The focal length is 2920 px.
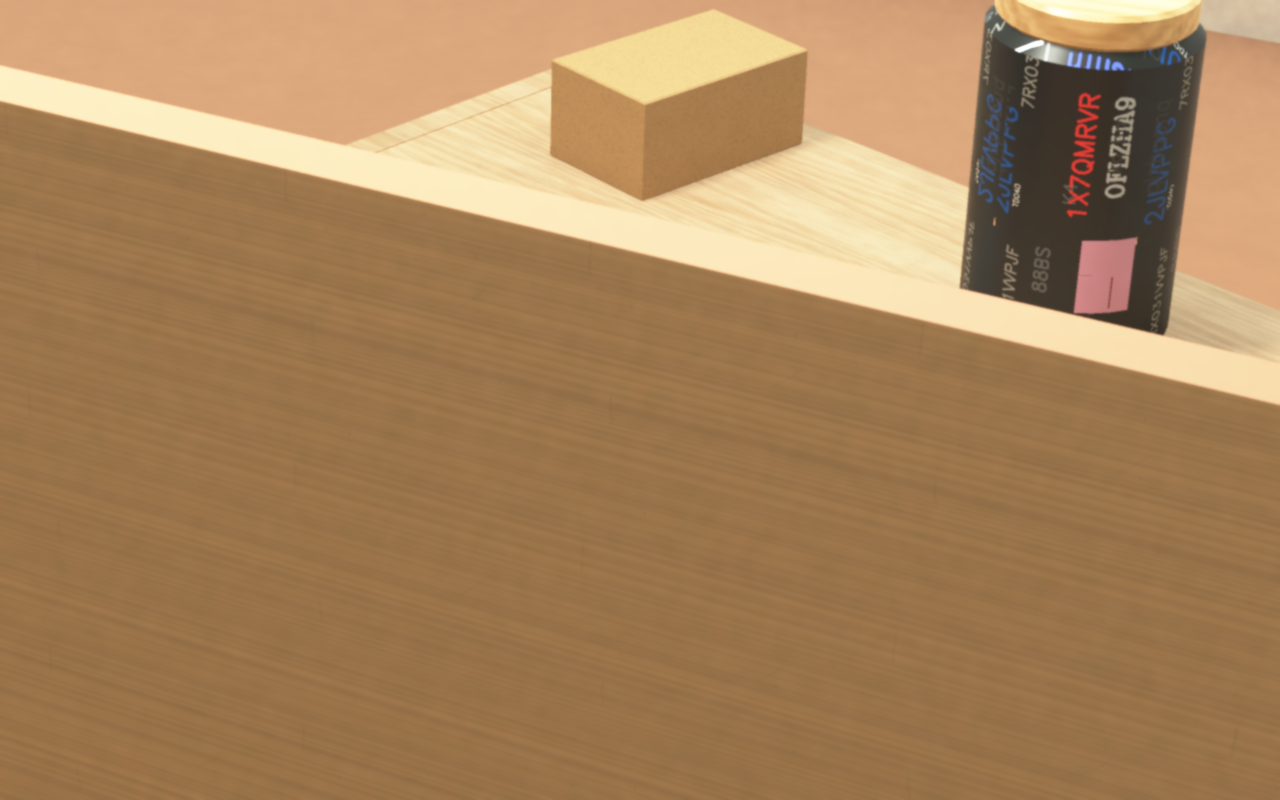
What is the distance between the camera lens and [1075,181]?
1.150 meters

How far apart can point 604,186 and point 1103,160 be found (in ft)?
0.899

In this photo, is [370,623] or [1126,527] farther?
[370,623]

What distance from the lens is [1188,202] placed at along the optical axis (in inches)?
149.85

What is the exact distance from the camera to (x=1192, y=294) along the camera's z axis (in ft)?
4.125

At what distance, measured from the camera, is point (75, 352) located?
2.721 feet

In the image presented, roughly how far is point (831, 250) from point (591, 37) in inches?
117.79

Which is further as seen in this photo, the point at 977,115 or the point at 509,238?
the point at 977,115

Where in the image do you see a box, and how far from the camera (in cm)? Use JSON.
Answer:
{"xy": [677, 103], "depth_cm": 131.2}

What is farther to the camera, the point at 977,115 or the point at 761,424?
the point at 977,115

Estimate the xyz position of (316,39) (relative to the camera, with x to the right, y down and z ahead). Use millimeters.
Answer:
(-465, -518, 4198)

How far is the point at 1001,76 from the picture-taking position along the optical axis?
1.152 meters

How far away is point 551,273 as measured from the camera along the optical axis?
745 millimetres

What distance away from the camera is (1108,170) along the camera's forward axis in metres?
1.147

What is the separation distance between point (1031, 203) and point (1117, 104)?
0.055 meters

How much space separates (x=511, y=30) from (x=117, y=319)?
347.2cm

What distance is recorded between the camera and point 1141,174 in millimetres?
1152

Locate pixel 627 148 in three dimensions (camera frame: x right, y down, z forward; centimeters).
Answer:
(-0.6, -11.3, 131.7)
